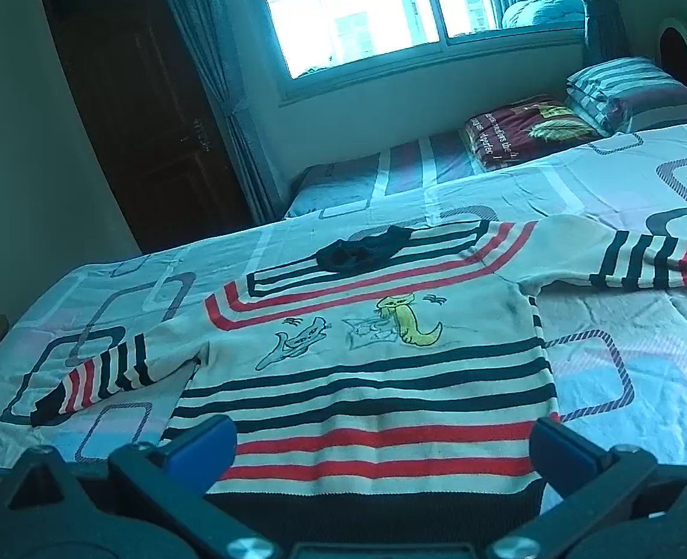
The camera is separated from the surface at (470,3) by 2.821 m.
Along the camera's viewing axis, the surface at (113,291) is 0.967 m out.
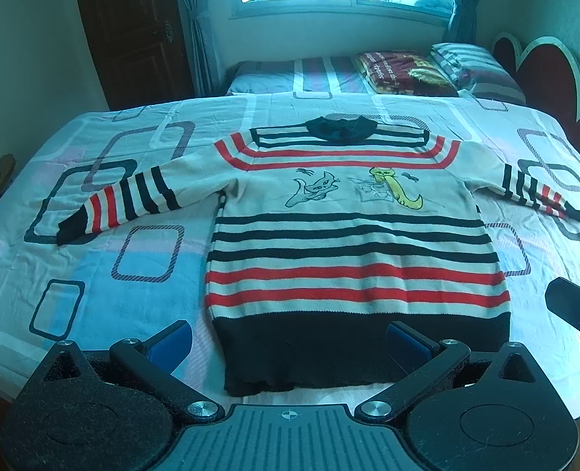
The camera is separated from the surface at (140,357) by 0.082 m.
Along the camera's viewing axis, the surface at (341,106) is 0.718 m out.
